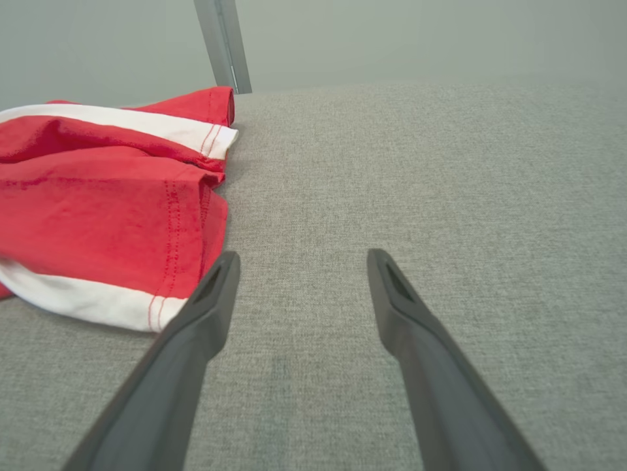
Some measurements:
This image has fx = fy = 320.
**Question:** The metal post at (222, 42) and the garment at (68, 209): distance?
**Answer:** about 58.4 centimetres

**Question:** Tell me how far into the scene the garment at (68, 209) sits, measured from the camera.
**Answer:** about 17.4 centimetres

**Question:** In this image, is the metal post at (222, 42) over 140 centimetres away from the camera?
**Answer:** no

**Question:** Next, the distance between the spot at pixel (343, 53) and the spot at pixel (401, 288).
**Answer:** about 67.3 centimetres

